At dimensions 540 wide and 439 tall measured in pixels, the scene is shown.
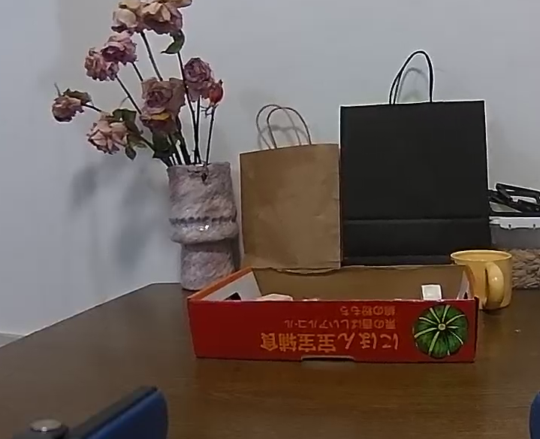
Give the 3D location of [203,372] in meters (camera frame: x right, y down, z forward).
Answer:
(-0.075, 0.166, 0.597)

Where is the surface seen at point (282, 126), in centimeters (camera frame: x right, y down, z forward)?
(2.2, -18.5, 110.7)

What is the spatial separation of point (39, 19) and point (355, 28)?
80.9cm

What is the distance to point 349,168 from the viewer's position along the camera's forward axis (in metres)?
0.964

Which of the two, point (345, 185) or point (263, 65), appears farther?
point (263, 65)

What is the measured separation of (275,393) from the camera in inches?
20.72

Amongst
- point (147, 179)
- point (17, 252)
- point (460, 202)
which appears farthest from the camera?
point (17, 252)

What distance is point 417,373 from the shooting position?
0.546 meters

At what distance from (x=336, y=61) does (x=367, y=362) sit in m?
0.663

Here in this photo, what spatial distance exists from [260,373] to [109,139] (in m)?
0.582

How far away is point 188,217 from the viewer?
3.439ft

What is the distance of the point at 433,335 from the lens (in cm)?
56.6

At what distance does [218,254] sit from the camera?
107.5 centimetres

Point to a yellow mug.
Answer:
(485, 277)

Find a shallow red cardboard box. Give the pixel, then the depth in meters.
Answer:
(335, 334), 0.596 meters

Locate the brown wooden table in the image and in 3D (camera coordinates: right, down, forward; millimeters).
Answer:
(365, 425), at (77, 172, 440)

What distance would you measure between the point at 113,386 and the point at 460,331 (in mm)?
378

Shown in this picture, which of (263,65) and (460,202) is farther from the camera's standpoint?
(263,65)

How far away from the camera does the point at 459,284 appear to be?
0.769 m

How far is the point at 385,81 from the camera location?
40.74 inches
